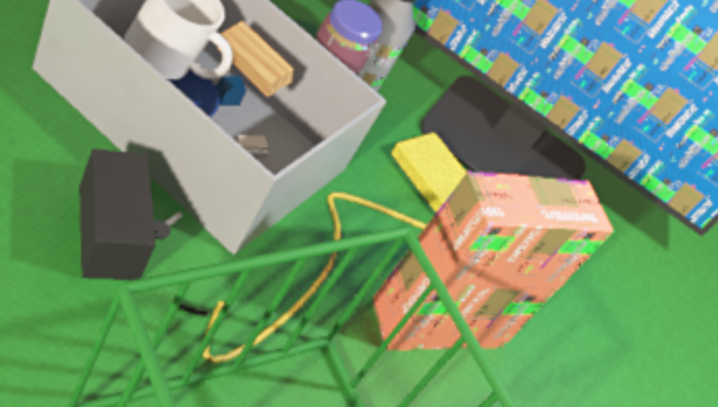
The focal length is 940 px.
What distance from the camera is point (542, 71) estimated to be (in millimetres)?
1162

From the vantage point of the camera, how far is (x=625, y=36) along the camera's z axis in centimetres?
108.7

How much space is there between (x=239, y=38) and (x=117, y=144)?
172mm

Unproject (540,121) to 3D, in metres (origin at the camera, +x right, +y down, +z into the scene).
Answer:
(0.236, -0.108, 1.204)

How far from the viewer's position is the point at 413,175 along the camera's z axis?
112.7 centimetres

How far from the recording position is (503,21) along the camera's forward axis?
114.9cm

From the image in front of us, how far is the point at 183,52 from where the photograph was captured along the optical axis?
1008mm

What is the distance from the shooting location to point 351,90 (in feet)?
3.406

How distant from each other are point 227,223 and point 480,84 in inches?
20.05

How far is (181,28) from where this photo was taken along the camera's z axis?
0.979 meters

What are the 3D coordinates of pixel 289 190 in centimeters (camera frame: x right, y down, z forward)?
(-7.0, -1.5, 95.6)

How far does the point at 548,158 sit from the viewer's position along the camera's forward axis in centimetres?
126.8
